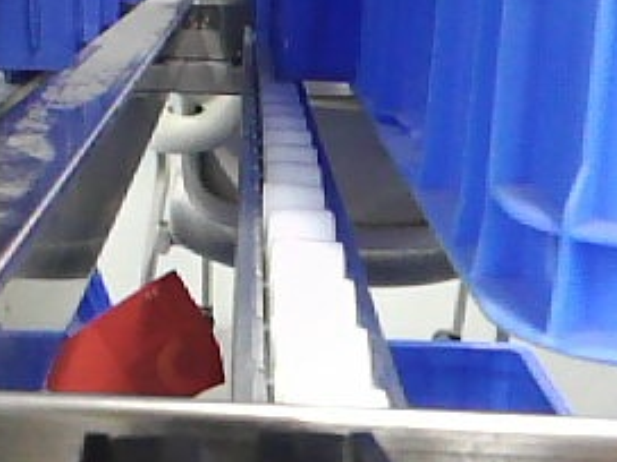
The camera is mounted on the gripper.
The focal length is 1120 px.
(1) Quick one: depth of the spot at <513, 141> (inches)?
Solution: Maybe 10.2 in.
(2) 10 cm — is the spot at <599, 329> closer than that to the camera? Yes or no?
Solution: No.
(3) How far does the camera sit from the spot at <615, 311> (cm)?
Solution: The spot at <615, 311> sits about 24.2 cm away.
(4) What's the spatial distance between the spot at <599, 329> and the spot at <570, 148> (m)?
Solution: The distance is about 0.039 m.
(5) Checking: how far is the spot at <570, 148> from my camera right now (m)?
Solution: About 0.237 m from the camera.
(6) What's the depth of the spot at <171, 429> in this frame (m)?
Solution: The camera is 0.182 m from the spot at <171, 429>.
